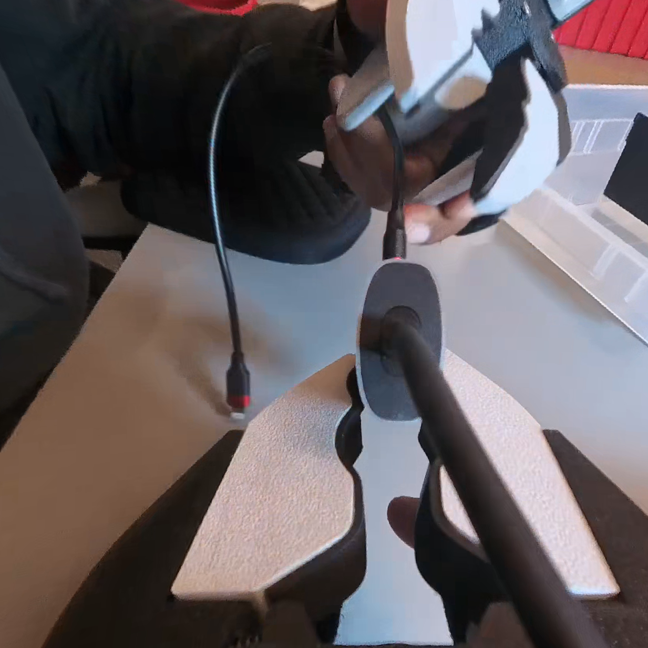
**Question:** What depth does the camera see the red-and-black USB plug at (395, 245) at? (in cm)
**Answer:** Close to 12.9 cm.

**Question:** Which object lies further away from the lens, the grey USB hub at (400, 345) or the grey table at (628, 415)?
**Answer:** The grey table is farther.

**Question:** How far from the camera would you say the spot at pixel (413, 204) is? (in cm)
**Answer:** About 17.1 cm.

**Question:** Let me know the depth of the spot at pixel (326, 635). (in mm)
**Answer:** That's 145 mm.

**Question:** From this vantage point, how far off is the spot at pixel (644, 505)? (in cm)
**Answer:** Roughly 17.8 cm from the viewpoint.

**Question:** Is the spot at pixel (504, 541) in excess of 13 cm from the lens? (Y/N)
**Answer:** N

